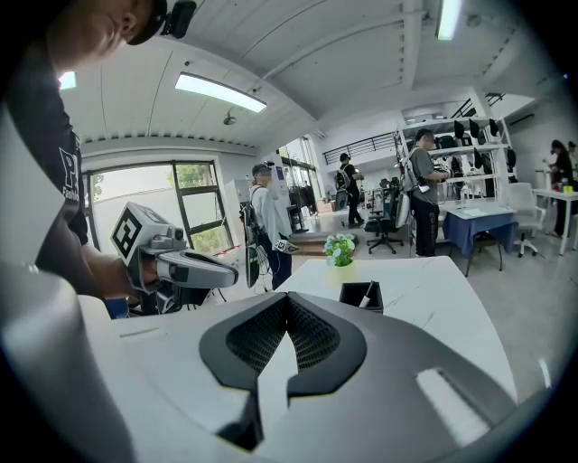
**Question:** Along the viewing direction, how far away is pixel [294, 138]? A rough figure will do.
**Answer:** About 2.9 meters.

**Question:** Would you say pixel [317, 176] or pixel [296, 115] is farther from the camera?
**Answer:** Pixel [317, 176].

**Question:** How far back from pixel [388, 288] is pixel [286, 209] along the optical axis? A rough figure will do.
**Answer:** About 3.5 meters.

